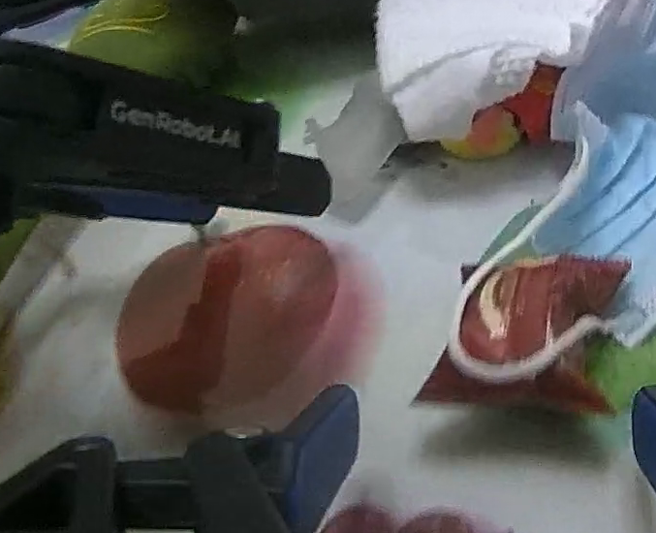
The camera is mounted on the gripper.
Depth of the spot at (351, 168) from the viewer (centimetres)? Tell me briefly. The distance from the camera to the spot at (351, 168) is 27.3 centimetres.
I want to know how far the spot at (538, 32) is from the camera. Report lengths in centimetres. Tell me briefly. Measured from the camera, the spot at (538, 32) is 24.2 centimetres away.
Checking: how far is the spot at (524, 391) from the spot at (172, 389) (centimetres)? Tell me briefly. The estimated distance from the spot at (172, 389) to the spot at (524, 391) is 11.9 centimetres.
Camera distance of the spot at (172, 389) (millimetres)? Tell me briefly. The spot at (172, 389) appears at a camera distance of 233 millimetres.
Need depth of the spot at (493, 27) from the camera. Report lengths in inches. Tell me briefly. Measured from the camera, the spot at (493, 27) is 10.0 inches away.
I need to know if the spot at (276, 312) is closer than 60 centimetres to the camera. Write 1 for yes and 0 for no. 1
